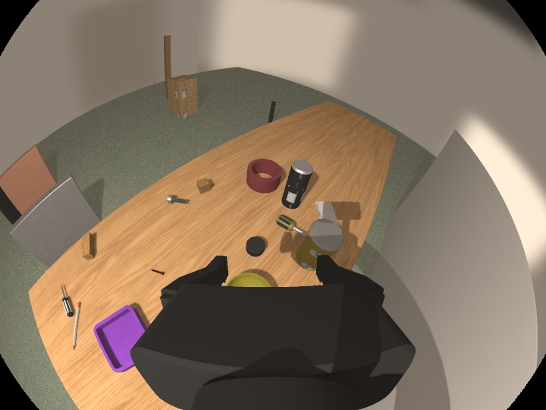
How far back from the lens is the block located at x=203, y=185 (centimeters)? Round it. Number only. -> 50
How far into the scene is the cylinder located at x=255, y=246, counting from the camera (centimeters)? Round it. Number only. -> 42
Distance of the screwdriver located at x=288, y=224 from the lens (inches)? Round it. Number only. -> 18
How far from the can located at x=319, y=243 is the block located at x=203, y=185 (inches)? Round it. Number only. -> 13
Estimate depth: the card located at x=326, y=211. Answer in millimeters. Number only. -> 545
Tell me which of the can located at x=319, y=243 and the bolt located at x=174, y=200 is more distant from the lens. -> bolt
